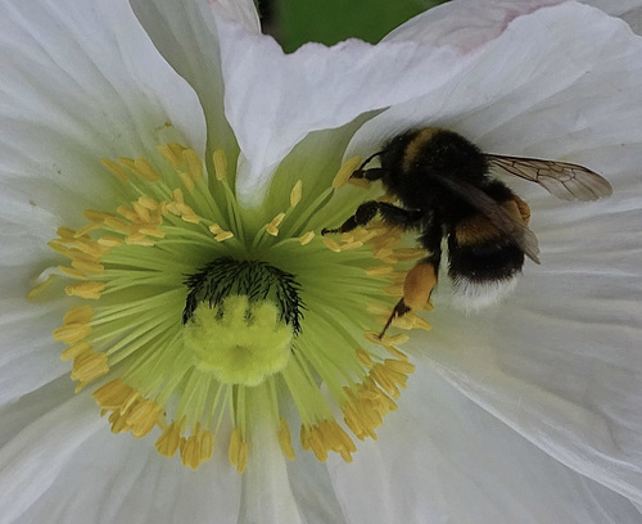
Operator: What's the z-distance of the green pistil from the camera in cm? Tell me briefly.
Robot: Relative to the camera, the green pistil sits at a depth of 13.1 cm.
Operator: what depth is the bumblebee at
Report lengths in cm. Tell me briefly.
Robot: The bumblebee has a depth from the camera of 11.5 cm.
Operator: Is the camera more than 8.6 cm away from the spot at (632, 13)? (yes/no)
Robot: yes
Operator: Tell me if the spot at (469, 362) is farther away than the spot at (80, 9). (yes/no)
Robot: yes
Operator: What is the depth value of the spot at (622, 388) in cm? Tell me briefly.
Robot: Relative to the camera, the spot at (622, 388) sits at a depth of 12.8 cm.
